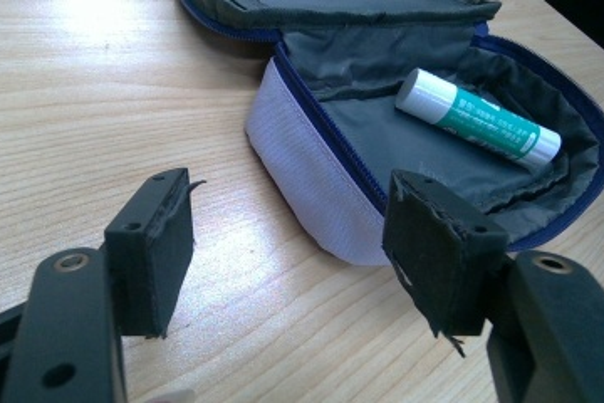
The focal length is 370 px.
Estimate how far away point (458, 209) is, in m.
0.083
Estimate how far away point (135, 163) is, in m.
0.157
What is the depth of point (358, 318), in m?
0.151
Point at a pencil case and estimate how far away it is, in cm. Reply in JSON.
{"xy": [333, 136], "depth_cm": 14.0}
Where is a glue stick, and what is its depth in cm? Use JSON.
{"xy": [430, 98], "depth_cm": 20.8}
